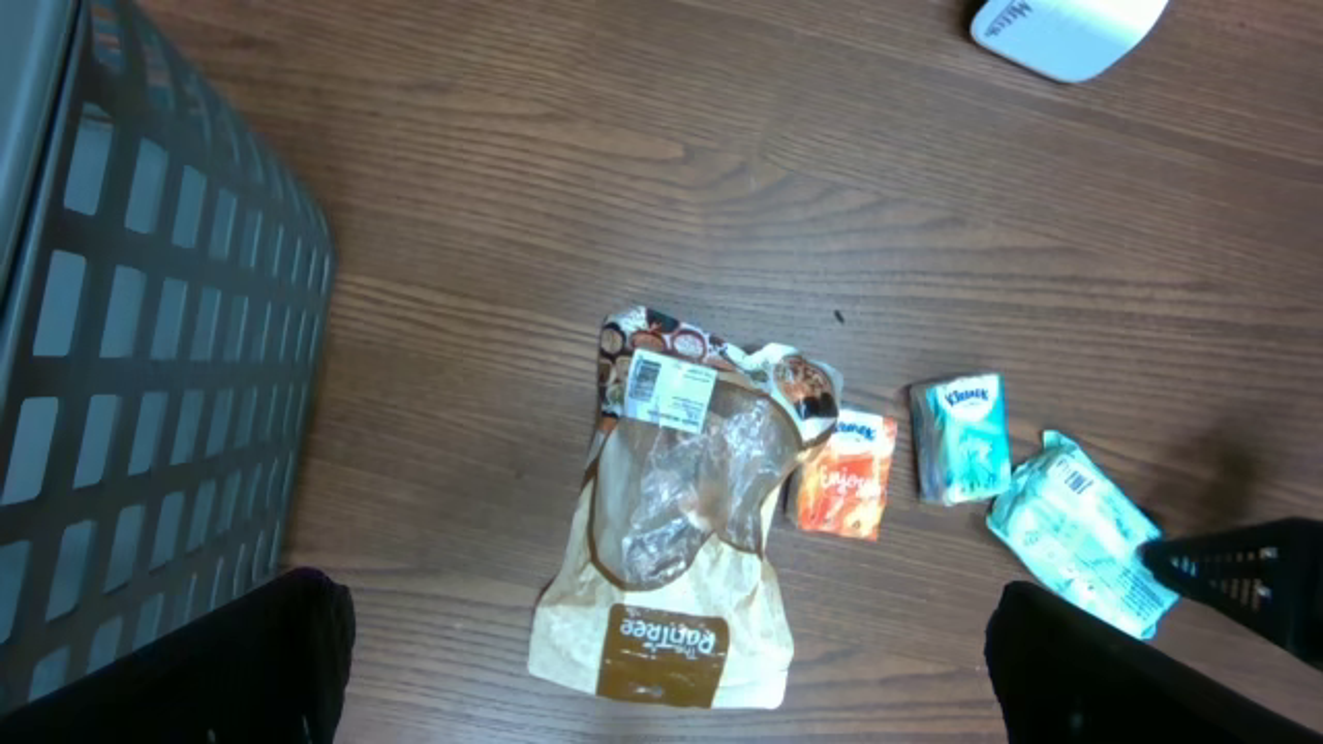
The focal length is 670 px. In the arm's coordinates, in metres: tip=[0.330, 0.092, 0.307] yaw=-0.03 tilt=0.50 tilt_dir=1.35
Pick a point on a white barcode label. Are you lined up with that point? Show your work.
White barcode label: at (668, 389)
Spot straight below the gripper: (608, 450)
Offset right in the picture ~ 0.033 m
Offset up in the picture ~ 0.035 m
Picture right, in the arm's axes = (cos(yaw), sin(yaw)) = (cos(-0.03), sin(-0.03)) = (1.000, -0.030)
Picture up, in the arm's axes = (-sin(yaw), cos(yaw)) = (0.030, 1.000)
Move = offset right * picture right + offset up * picture up = 0.033 * (1.000, -0.030) + 0.035 * (0.030, 1.000) = (0.034, 0.034) m
Goal = tip + move = (0.330, 0.092) + (0.034, 0.034) = (0.364, 0.126) m
Distance to move = sqrt(0.034**2 + 0.034**2) = 0.048 m
Lined up (within 0.02 m)? 0.048 >= 0.02, so no
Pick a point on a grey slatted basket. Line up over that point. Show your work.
Grey slatted basket: at (168, 255)
Spot straight below the gripper: (608, 450)
Offset right in the picture ~ -0.142 m
Offset up in the picture ~ 0.072 m
Picture right, in the arm's axes = (cos(yaw), sin(yaw)) = (cos(-0.03), sin(-0.03)) = (1.000, -0.030)
Picture up, in the arm's axes = (-sin(yaw), cos(yaw)) = (0.030, 1.000)
Move = offset right * picture right + offset up * picture up = -0.142 * (1.000, -0.030) + 0.072 * (0.030, 1.000) = (-0.140, 0.076) m
Goal = tip + move = (0.330, 0.092) + (-0.140, 0.076) = (0.190, 0.168) m
Distance to move = sqrt((-0.140)**2 + 0.076**2) = 0.159 m
Lined up to begin with (within 0.02 m)? 0.159 >= 0.02, so no
